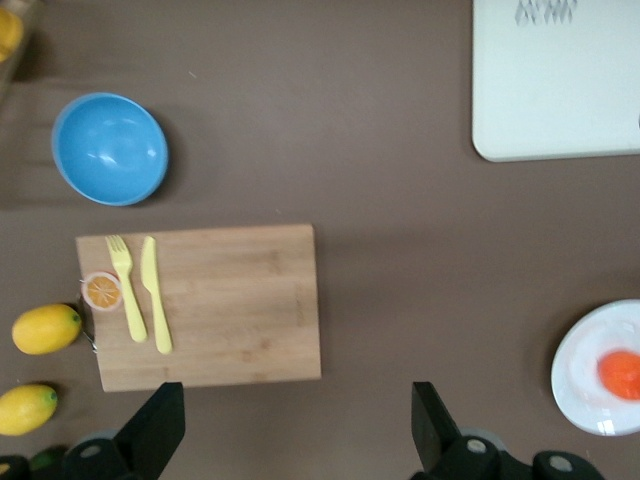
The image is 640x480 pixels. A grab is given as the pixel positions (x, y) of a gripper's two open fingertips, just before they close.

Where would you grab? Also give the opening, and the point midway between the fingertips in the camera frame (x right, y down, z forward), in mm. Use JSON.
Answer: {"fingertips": [[31, 300], [72, 350]], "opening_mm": 88, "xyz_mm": [-380, 115, 539]}

